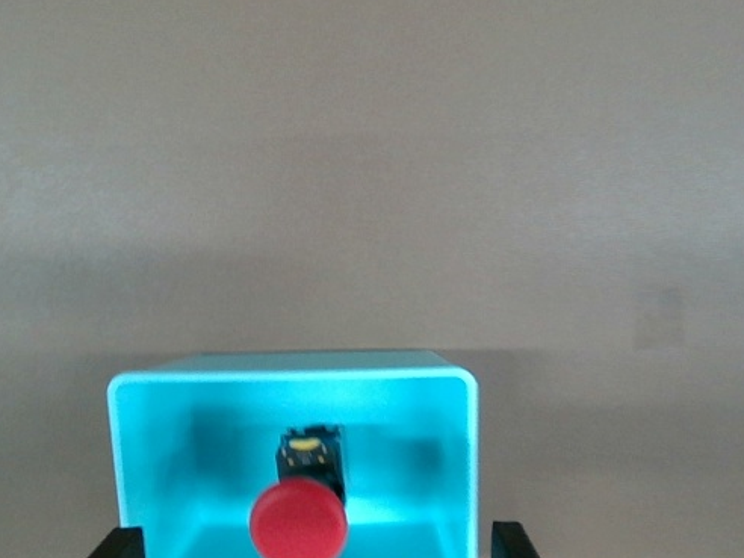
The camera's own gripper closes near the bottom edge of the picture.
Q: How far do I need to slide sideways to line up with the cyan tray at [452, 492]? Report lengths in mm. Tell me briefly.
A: Roughly 53 mm right.
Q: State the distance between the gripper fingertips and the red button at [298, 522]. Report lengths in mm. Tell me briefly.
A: Distance is 64 mm.
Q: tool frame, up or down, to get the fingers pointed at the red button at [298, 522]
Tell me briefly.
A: Go down.
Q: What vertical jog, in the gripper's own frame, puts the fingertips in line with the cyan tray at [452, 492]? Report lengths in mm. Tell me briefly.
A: Shift 26 mm down.
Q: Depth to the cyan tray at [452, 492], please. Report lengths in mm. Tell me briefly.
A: About 265 mm from the camera.
